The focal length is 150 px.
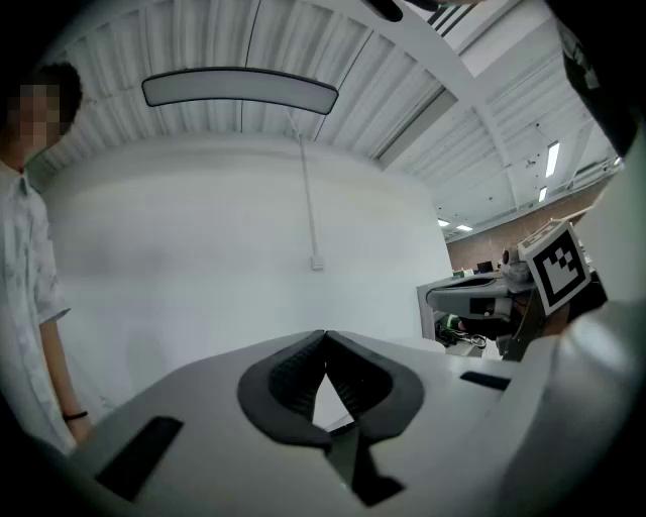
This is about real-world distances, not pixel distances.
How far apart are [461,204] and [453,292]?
4.573 metres

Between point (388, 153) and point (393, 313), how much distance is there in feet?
5.800

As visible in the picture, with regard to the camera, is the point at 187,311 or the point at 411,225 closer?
the point at 187,311

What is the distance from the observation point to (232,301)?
77.8cm

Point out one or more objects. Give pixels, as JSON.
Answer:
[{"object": "long ceiling lamp", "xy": [241, 88]}]

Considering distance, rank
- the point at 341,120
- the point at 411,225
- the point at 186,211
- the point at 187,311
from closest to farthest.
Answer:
the point at 187,311, the point at 186,211, the point at 341,120, the point at 411,225

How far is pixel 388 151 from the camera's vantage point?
153.2cm

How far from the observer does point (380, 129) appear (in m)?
1.256

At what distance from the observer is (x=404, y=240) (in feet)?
4.796

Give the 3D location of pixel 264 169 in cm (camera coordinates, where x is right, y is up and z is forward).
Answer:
(-45.5, 68.7, 105.1)

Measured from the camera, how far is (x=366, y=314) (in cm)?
109.0

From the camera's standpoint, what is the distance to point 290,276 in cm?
94.5

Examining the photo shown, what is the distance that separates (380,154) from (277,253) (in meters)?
1.724

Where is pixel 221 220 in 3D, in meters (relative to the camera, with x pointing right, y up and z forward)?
(-0.646, 0.231, 0.850)

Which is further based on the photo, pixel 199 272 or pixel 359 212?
pixel 359 212

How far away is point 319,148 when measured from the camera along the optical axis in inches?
52.42

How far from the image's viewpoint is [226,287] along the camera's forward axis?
30.86 inches

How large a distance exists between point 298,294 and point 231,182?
916 millimetres
